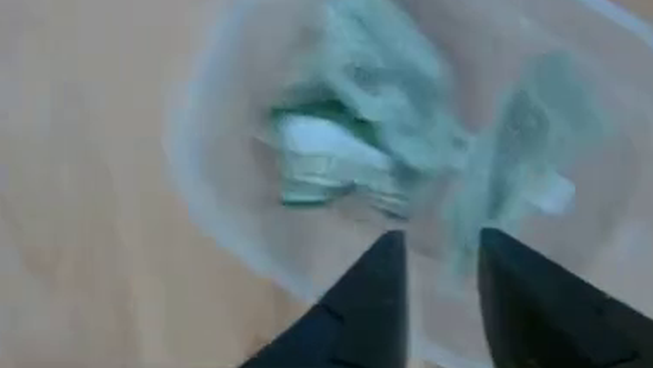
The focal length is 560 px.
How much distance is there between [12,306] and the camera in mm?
198

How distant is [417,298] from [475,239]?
0.095 ft

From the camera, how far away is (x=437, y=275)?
0.189 metres

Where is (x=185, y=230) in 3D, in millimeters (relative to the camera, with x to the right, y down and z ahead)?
(-45, 15, 190)

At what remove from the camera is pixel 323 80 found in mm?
172

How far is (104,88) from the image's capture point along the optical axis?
0.598 feet

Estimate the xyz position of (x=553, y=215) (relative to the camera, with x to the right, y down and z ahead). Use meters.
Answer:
(0.077, 0.011, 0.183)

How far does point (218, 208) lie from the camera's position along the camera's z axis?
18.8 cm

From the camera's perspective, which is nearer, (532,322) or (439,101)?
(532,322)

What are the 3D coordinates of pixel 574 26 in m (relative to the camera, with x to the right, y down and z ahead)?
(0.080, -0.051, 0.171)

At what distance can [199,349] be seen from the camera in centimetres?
19.9

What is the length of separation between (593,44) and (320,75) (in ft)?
0.293

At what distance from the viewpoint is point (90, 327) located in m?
0.199

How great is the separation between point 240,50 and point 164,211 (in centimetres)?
5.8

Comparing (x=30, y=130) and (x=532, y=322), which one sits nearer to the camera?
(x=532, y=322)

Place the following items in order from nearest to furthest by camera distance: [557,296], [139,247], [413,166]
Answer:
[557,296] → [413,166] → [139,247]

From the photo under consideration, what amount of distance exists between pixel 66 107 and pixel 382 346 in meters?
0.155

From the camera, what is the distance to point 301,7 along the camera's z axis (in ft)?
0.570

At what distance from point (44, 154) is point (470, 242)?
0.461ft

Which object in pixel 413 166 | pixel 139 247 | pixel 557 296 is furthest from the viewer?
pixel 139 247

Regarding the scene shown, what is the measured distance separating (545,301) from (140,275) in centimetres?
15.2

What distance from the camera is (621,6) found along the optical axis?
0.553 feet

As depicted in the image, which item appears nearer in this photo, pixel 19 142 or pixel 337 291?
pixel 337 291
